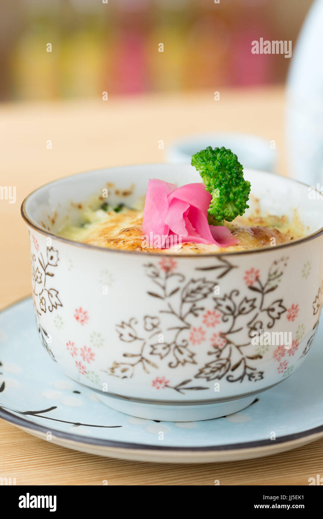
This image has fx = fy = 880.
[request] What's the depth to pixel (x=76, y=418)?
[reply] I'd estimate 30.4 centimetres.
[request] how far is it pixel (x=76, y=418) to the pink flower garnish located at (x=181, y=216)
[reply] The distance is about 8.1 centimetres.
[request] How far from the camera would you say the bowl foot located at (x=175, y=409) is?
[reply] The depth is 30.1 centimetres.
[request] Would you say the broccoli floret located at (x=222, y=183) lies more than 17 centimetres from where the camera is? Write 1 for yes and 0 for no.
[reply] 1
